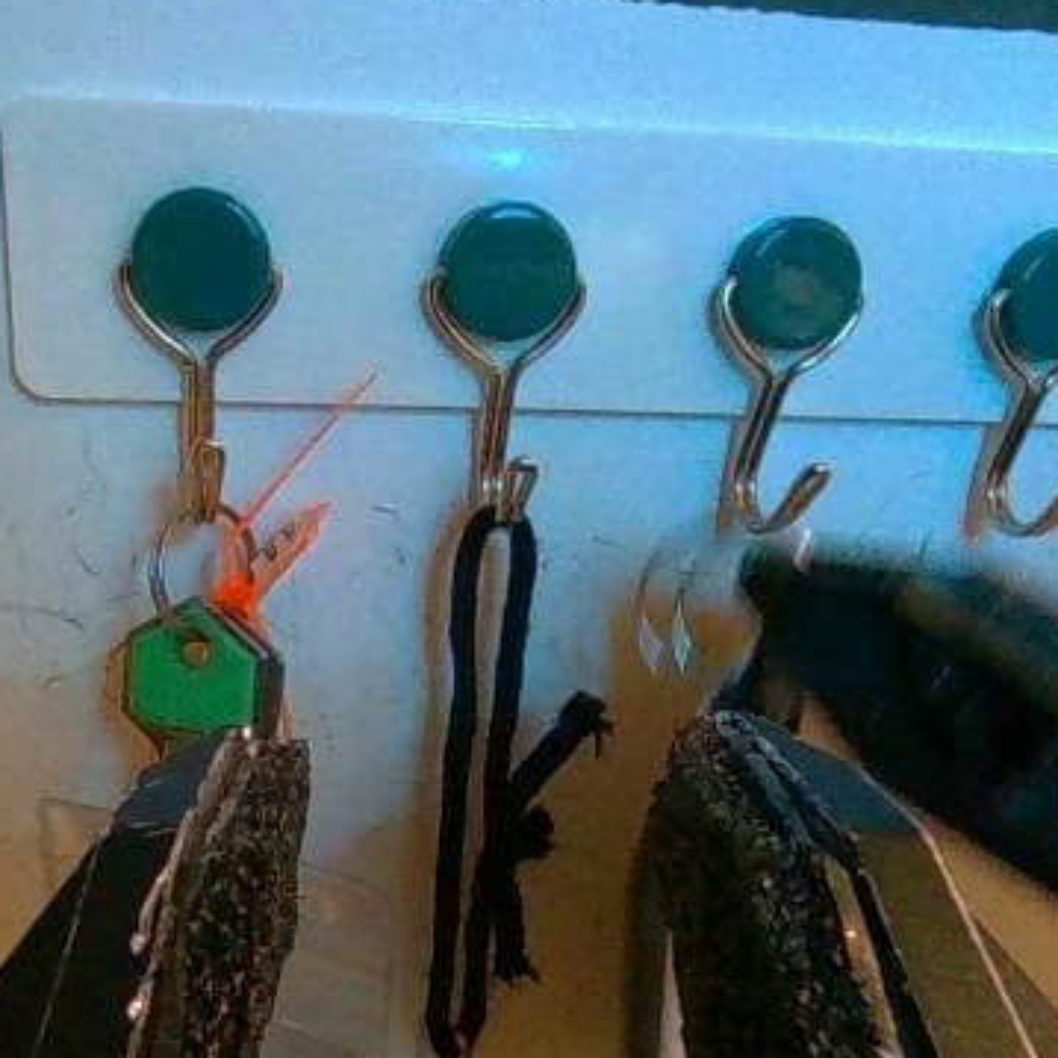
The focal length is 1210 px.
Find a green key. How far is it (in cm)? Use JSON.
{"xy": [201, 676], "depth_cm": 13.1}
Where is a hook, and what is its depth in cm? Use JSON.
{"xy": [791, 293], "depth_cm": 13.1}
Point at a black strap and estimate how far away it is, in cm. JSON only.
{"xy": [514, 838], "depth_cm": 14.9}
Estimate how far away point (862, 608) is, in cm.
13.2
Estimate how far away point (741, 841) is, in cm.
8.7
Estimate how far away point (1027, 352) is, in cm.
13.7
